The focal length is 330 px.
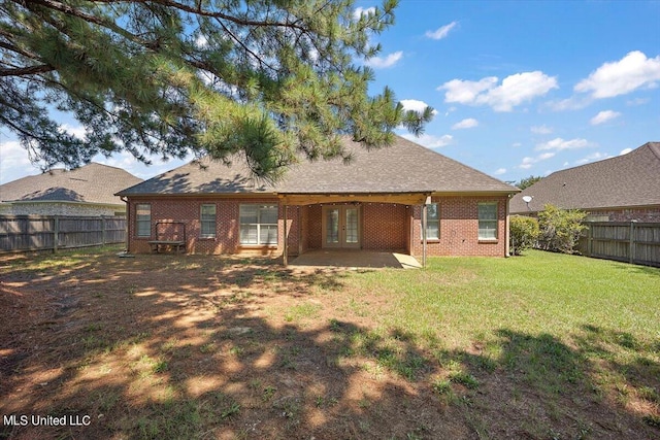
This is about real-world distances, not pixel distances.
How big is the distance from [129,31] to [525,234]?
14253mm

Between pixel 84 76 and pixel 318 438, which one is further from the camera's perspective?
pixel 84 76

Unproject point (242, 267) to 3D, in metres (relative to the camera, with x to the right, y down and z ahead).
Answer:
(-2.77, 1.51, 10.47)

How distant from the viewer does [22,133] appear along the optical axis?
26.4 feet

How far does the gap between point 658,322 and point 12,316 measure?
32.0ft

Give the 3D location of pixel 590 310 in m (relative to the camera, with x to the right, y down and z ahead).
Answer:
(4.39, 1.53, 5.55)

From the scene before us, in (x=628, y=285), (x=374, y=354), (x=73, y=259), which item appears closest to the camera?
(x=374, y=354)

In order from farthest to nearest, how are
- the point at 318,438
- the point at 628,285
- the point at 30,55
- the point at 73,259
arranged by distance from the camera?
the point at 73,259 > the point at 628,285 > the point at 30,55 > the point at 318,438

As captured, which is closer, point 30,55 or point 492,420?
point 492,420

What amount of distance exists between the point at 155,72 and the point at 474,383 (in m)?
4.88

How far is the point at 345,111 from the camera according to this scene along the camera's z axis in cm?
569

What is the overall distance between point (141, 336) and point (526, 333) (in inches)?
206

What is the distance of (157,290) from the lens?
7164 millimetres

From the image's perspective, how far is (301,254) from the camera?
13.5m

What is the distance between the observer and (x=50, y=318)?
511 cm

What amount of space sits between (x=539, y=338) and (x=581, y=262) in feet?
30.3

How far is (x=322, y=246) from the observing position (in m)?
15.3

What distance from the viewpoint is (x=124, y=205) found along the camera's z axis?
71.5ft

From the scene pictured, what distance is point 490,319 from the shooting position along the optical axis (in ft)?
16.7

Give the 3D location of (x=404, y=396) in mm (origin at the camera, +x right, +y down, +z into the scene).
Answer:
(695, 1639, 3061)

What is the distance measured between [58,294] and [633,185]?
21.2 meters

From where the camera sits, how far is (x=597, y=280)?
8.06 meters

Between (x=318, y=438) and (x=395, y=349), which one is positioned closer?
(x=318, y=438)
